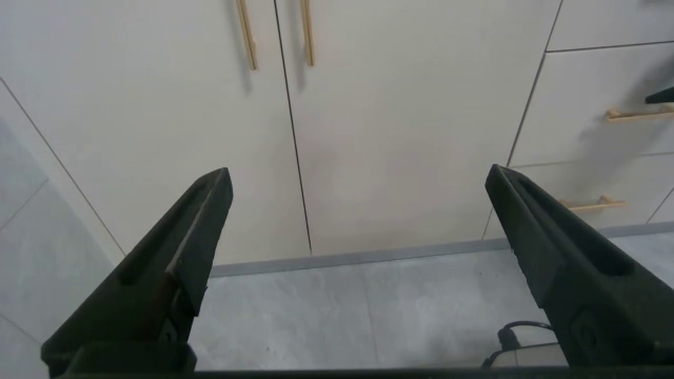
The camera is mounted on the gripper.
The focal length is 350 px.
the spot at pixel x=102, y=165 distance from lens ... 23.0 inches
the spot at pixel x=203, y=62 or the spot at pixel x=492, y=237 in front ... The spot at pixel x=203, y=62
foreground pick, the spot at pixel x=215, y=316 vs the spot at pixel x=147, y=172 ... The spot at pixel x=147, y=172
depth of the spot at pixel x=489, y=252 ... 36.0 inches
